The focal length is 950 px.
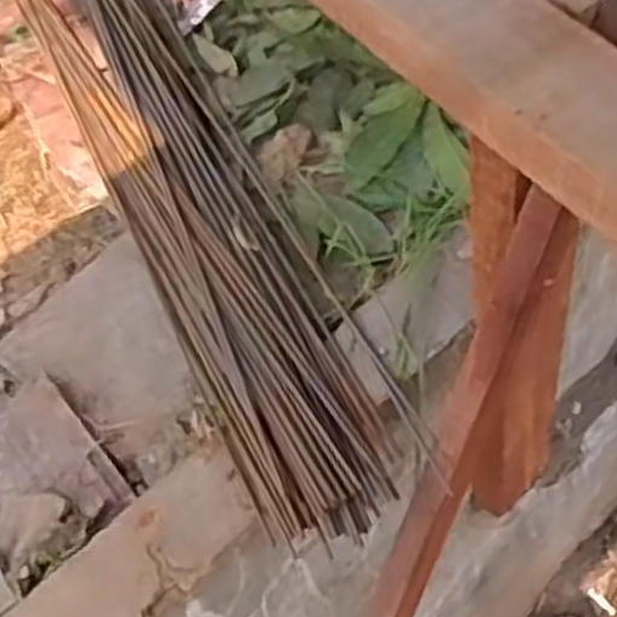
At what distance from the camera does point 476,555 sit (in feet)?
4.842

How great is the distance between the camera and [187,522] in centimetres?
103.0

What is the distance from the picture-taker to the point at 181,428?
1.154 meters

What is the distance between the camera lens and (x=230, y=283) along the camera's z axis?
1.180 meters

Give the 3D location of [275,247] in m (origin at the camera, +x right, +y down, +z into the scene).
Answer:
(-0.041, -0.077, 1.220)

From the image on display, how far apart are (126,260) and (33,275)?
0.124 m

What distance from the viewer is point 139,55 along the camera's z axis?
1.436 m

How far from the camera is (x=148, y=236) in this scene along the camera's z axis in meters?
1.238

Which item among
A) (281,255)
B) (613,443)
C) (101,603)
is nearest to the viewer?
(101,603)

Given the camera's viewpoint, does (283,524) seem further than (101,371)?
No

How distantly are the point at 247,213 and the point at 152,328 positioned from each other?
0.194 m

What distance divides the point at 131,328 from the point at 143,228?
0.427 feet

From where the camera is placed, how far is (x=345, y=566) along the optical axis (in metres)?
1.320

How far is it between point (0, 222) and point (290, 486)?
2.065ft

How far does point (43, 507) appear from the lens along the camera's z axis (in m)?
1.099

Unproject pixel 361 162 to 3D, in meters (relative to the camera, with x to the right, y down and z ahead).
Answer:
(0.072, -0.198, 1.291)

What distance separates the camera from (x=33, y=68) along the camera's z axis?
1.503 metres

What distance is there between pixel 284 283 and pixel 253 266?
0.045 metres

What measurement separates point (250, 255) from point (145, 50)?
428mm

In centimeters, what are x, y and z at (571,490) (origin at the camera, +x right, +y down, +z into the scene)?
(43.9, 30.4, 155.1)

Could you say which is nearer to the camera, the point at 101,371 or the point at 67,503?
the point at 67,503

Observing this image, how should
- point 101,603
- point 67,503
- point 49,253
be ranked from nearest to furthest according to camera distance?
point 101,603, point 67,503, point 49,253
